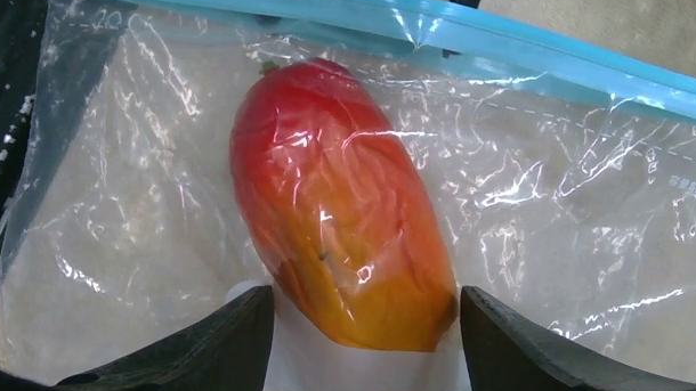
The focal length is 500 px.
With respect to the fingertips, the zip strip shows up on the right side of the frame.
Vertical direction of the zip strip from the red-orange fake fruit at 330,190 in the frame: up
